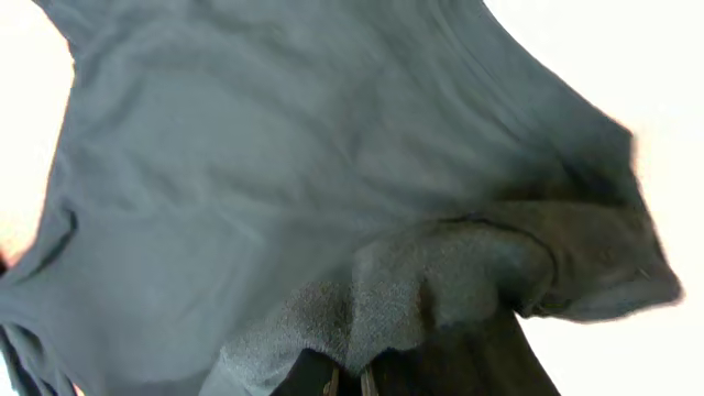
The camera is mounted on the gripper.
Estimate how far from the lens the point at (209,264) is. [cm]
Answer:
30.6
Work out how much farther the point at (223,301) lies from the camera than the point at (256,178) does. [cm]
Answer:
4.4
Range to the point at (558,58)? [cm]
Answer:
17.2
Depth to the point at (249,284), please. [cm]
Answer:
29.2
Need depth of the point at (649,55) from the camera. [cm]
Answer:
15.8
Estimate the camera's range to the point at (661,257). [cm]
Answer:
17.1
